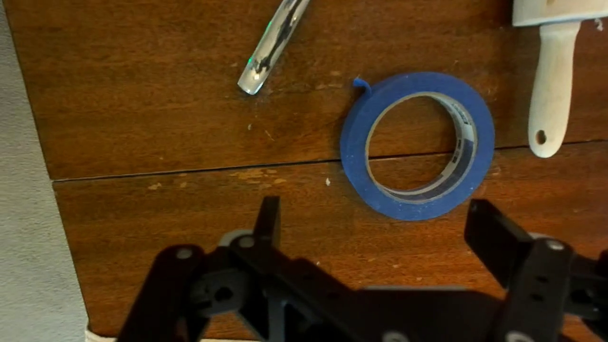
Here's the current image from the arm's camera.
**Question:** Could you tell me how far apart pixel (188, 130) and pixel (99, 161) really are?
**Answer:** 6.9 cm

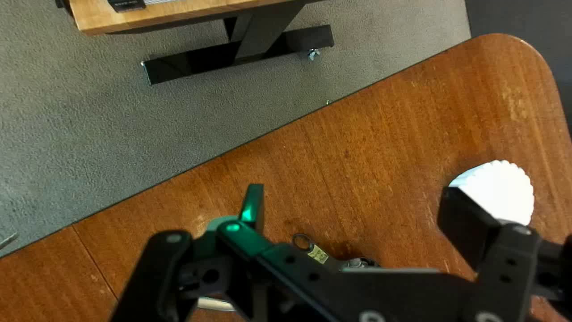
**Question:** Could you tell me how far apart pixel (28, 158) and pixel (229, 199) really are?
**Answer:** 97.2 cm

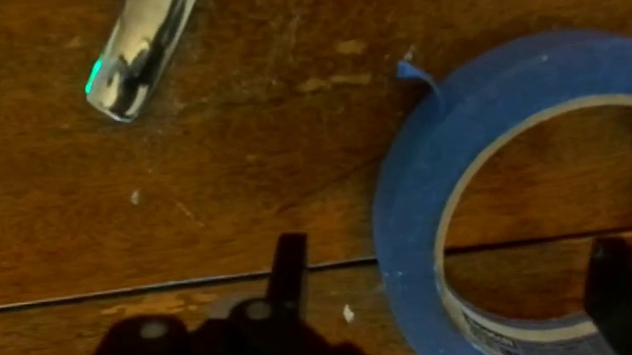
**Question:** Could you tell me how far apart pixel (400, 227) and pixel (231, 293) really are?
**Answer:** 6.2 cm

